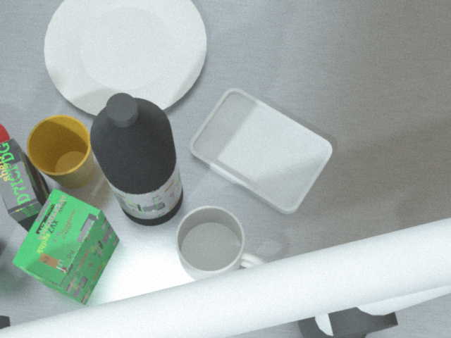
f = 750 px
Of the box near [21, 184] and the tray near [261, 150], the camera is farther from the tray.
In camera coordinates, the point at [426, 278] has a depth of 59.2 centimetres.
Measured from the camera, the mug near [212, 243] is 99.8 centimetres away.
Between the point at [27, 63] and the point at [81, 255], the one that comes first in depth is the point at [81, 255].
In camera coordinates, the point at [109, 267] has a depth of 99.2 centimetres.
